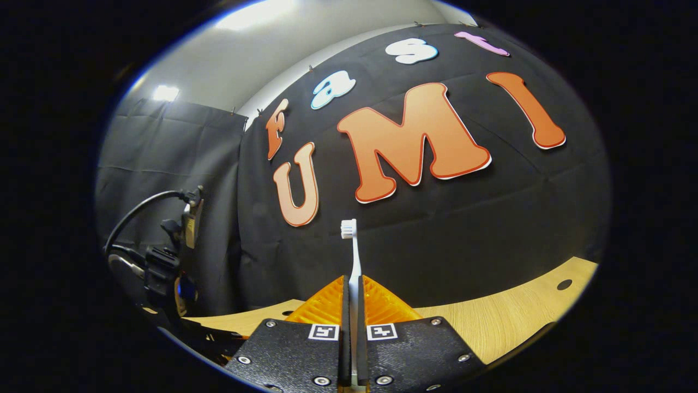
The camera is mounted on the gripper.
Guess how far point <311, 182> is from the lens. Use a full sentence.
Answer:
From the lens, point <311, 182> is about 22.8 in away.
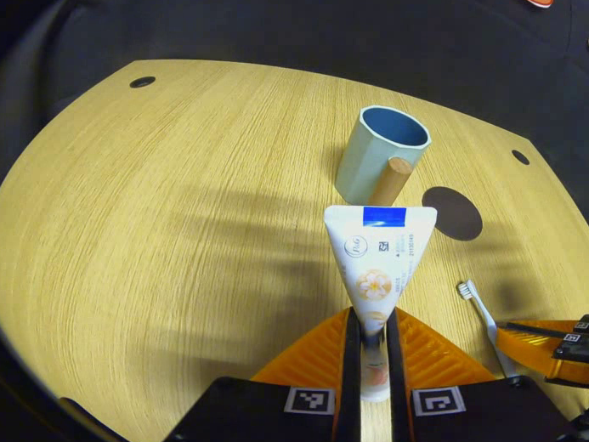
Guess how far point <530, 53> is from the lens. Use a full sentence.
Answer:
From the lens, point <530, 53> is about 12.3 in away.
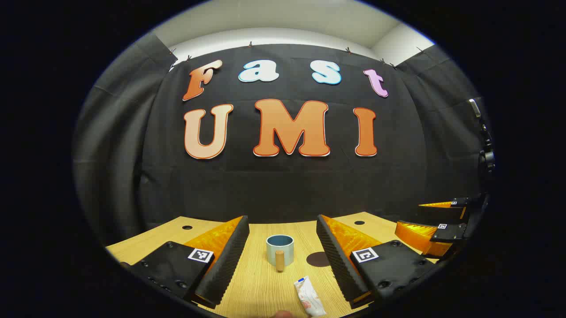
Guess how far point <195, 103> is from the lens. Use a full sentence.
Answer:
From the lens, point <195, 103> is about 23.9 in away.
